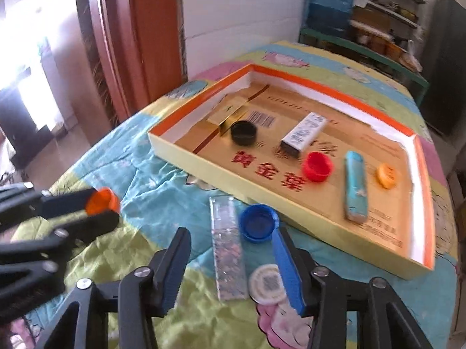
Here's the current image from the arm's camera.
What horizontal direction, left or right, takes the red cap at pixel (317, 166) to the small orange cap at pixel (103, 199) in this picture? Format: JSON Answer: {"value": "left"}
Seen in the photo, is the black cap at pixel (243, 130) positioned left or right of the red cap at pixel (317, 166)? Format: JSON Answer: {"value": "left"}
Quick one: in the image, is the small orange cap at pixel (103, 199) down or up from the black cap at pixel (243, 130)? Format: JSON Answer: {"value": "down"}
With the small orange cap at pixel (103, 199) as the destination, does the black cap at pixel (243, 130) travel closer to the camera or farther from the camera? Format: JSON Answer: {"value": "closer"}
